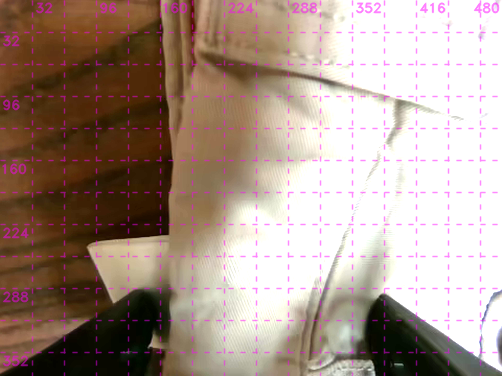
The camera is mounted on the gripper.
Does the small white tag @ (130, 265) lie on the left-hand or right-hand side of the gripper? Left.
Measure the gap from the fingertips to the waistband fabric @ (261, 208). 3.6 cm.
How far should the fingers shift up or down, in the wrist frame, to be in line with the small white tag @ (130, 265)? Up by 1.4 cm.
